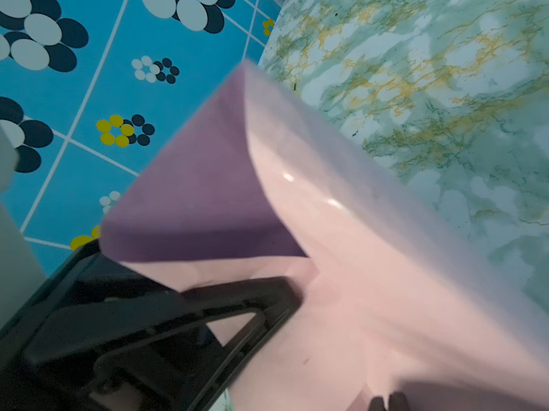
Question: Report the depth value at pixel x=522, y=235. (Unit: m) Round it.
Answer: 0.18

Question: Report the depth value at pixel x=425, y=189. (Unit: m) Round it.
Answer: 0.25

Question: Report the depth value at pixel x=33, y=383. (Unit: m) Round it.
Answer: 0.14

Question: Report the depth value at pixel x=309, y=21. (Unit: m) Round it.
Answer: 0.52

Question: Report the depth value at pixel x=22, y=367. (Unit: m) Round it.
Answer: 0.14

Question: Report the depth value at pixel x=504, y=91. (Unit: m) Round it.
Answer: 0.22

